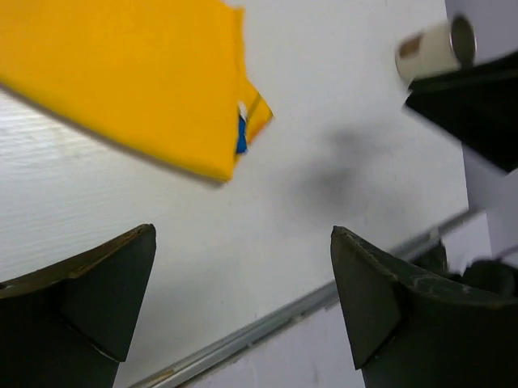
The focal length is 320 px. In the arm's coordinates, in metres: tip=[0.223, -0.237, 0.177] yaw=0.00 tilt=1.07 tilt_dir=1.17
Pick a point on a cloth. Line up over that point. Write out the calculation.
Cloth: at (137, 81)
Going straight down, the gripper lands at: (144, 223)
Offset right in the picture ~ -0.014 m
Offset up in the picture ~ 0.116 m
Picture right, in the arm's axes = (cos(yaw), sin(yaw)) = (cos(0.00), sin(0.00)) = (1.000, 0.000)
Picture up, in the arm's axes = (-sin(yaw), cos(yaw)) = (0.000, 1.000)
Move = offset right * picture right + offset up * picture up = -0.014 * (1.000, 0.000) + 0.116 * (0.000, 1.000) = (-0.014, 0.116) m
Goal = tip + move = (0.223, -0.237) + (-0.014, 0.116) = (0.209, -0.121) m
Distance to move = sqrt((-0.014)**2 + 0.116**2) = 0.117 m
Lined up already (within 0.02 m)? 0.117 >= 0.02, so no
